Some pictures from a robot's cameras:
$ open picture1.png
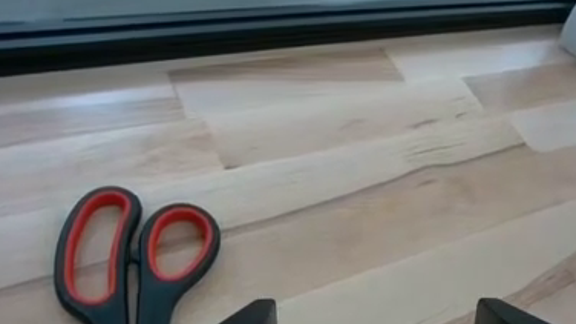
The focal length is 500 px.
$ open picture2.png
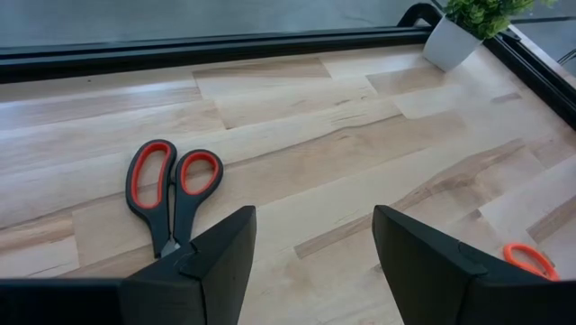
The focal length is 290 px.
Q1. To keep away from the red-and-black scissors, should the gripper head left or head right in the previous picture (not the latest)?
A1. right

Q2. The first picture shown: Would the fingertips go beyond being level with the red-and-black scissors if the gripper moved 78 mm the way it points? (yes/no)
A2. no

